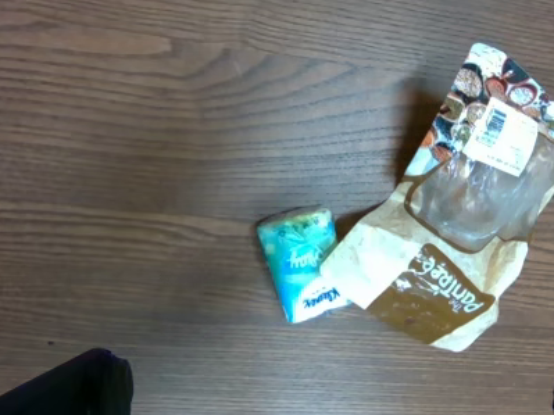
Q: Current distance from fingertips to the teal packet at column 296, row 232 in inches?
A: 8.6 inches
Q: Current distance from fingertips to the white label at column 499, row 146 in inches?
A: 9.5 inches
